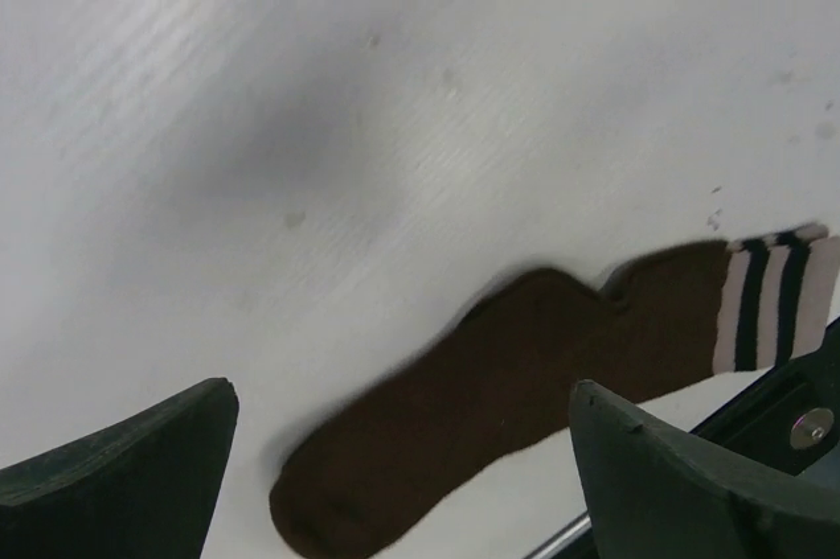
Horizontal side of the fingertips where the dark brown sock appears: right
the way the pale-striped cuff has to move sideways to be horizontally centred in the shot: left.
